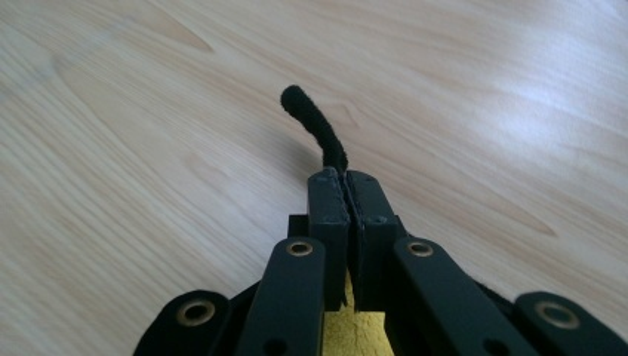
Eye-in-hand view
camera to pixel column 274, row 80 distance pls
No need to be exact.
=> 6 inches
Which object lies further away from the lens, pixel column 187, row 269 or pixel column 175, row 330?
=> pixel column 187, row 269
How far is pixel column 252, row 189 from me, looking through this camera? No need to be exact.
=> 5 inches
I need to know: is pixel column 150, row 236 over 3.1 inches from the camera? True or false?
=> true
